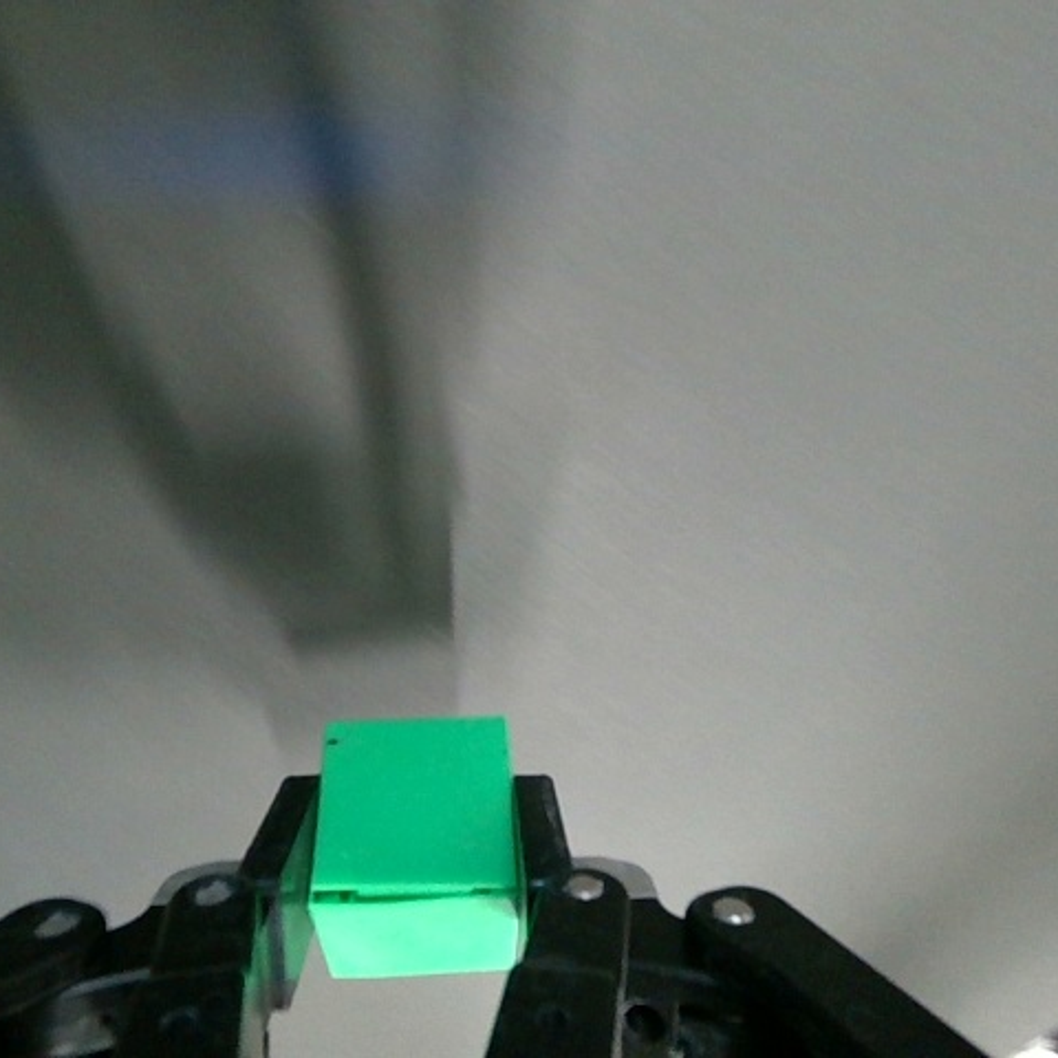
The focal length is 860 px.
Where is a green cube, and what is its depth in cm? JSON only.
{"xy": [415, 876], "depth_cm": 13.3}
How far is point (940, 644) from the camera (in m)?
0.209
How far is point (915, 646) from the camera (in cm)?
20.8
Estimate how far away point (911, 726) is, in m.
0.236
